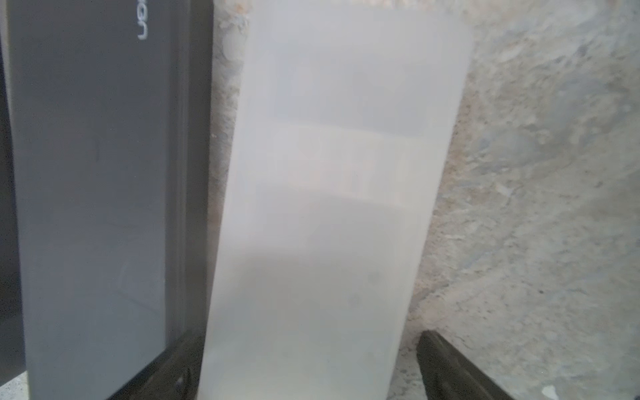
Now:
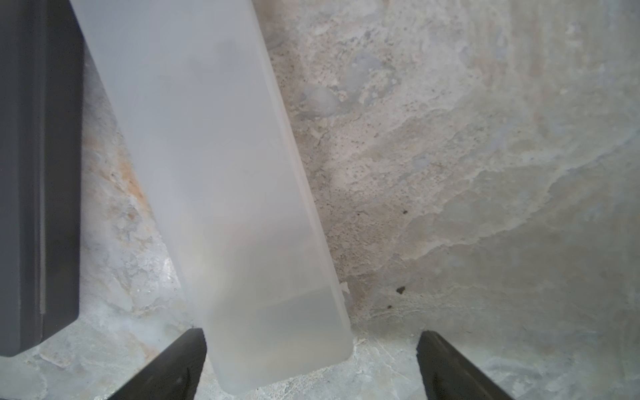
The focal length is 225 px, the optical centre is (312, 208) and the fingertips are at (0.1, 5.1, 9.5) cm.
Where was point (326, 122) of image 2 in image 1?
[519, 174]
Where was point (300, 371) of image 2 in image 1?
out of view
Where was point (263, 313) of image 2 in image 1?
out of view
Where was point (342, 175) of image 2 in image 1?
[545, 242]
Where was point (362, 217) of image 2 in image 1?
[577, 298]
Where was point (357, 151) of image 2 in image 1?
[568, 209]
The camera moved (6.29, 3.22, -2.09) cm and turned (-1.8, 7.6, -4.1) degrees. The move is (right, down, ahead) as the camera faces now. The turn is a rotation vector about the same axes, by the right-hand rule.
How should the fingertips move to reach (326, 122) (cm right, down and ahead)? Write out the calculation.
Same point in image 1: (519, 174)
Lens distortion: small
Corrected for the turn = (519, 174) rotated by (1.8, -7.6, 4.1) degrees = (472, 183)
Parallax in x = 472 - 326 = 146 px
Pixels from centre = 472 - 312 = 160 px
Depth = (focal length * move right - pixels from centre * move ahead) / parallax = (225 * 6.29 - 160 * (-2.09)) / 146 = (1415.25 - (-334.4)) / 146 = 1749.65 / 146 = 12.0 cm
Right of the camera ≈ 0.8 cm
Down from the camera ≈ -4.3 cm
Offset = (right, down, depth) - fingertips = (0.8, -4.3, 12.0) - (0.1, 5.1, 9.5) = (0.7, -9.4, 2.5) cm
Between the fingers? no
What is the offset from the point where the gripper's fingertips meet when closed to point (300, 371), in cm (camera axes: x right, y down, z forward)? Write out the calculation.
Same point in image 1: out of view, so can't triangulate
Depth by eye ≈ 12.8 cm
Right of the camera ≈ -0.6 cm
Down from the camera ≈ 8.6 cm
Offset = (right, down, depth) - fingertips = (-0.6, 8.6, 12.8) - (0.1, 5.1, 9.5) = (-0.7, 3.5, 3.3) cm
Between the fingers? no
